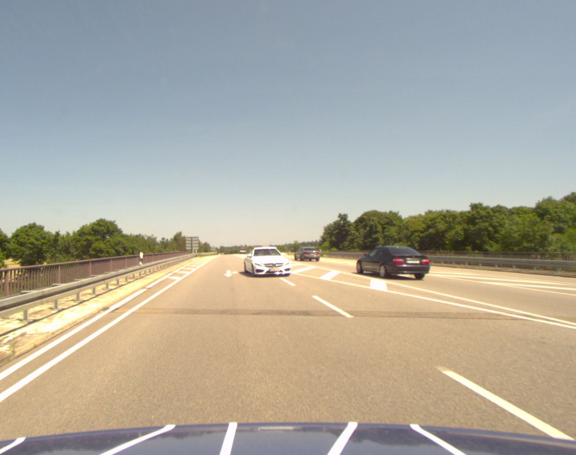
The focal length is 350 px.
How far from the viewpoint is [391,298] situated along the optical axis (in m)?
10.7

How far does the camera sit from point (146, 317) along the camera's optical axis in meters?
8.08

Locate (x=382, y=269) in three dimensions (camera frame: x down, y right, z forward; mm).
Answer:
(1829, 3828, 15866)

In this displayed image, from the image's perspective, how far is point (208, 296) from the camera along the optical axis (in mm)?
11260

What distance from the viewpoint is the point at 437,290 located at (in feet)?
42.8

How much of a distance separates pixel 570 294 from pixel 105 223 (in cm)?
6383

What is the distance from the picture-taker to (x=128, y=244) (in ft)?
198

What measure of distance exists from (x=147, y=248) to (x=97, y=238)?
30.0 feet

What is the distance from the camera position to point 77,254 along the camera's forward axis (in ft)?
222

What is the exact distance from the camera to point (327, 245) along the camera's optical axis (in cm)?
7887

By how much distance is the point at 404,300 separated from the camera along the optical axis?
10248 mm

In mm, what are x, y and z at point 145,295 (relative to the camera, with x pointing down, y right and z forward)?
(2376, -5031, 11589)

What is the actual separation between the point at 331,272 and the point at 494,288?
8.38 meters

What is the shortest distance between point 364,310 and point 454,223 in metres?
70.0

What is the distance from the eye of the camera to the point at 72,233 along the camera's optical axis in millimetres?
65474

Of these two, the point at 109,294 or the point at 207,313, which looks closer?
the point at 207,313

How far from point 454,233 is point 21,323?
6238cm

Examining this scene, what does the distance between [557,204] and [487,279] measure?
52.1 metres

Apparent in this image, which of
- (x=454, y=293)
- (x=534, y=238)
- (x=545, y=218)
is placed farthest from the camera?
(x=545, y=218)

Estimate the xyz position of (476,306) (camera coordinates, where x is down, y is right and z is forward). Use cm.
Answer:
(200, 459, 968)

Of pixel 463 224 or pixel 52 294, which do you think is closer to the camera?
pixel 52 294

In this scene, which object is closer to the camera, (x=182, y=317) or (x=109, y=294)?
(x=182, y=317)

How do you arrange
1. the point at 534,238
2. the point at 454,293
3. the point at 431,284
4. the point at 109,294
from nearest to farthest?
1. the point at 109,294
2. the point at 454,293
3. the point at 431,284
4. the point at 534,238
